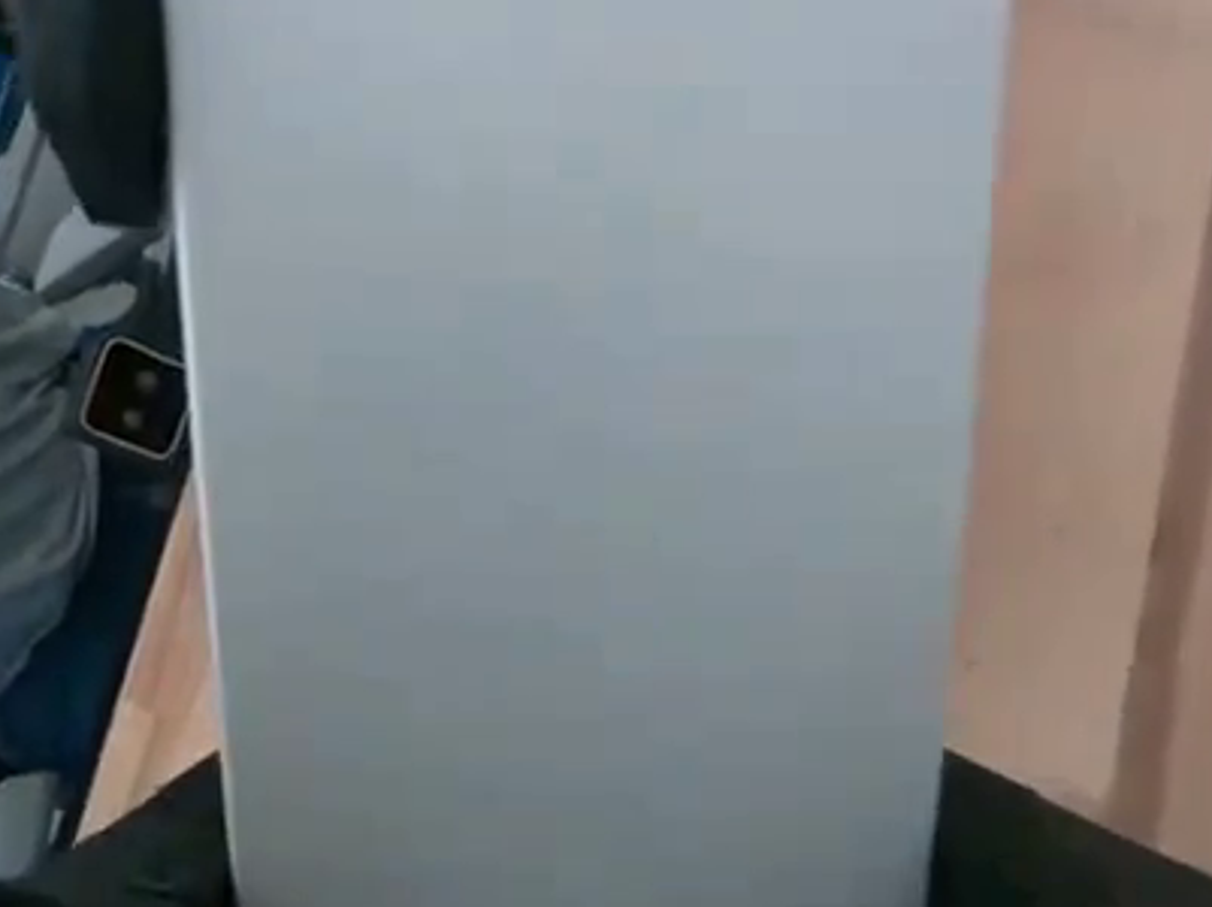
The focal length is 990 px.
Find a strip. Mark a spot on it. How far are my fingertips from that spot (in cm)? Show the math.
Where the fingertips would meet: pixel (561, 704), depth ~ 10.9 cm
Strip: pixel (581, 748), depth ~ 6.4 cm
Forward = object depth - fingertip depth = 6.4 - 10.9 = -4.5 cm
Right of the fingertips ~ -0.3 cm
Down from the fingertips ~ -0.5 cm
Total distance = sqrt(forward**2 + right**2 + down**2) = sqrt((-4.5)**2 + (-0.3)**2 + (-0.5)**2) = 4.5 cm
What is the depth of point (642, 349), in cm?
5.8
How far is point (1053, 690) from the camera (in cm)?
18.1
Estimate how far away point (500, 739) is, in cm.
6.4
